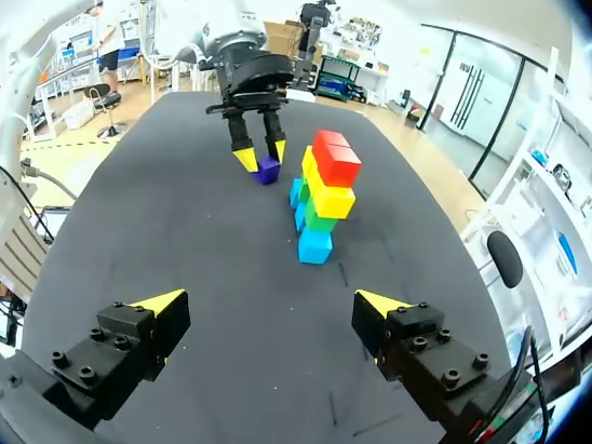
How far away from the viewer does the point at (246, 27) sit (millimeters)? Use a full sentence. The distance from the camera to the point at (246, 27) is 213 millimeters.
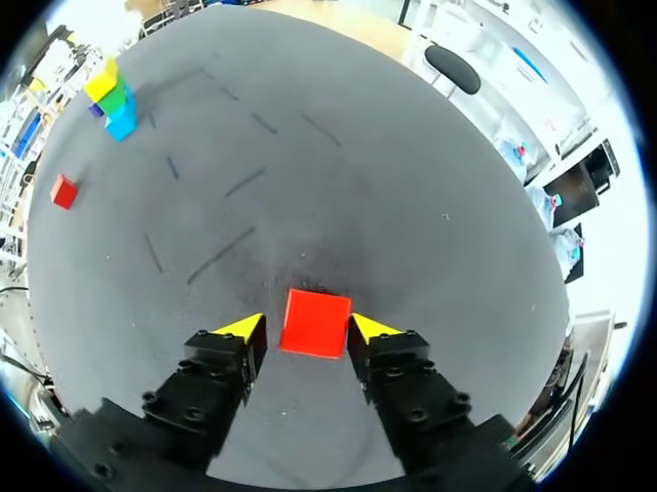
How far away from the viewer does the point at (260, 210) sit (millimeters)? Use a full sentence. The distance from the camera to the point at (260, 210) is 139 millimeters.
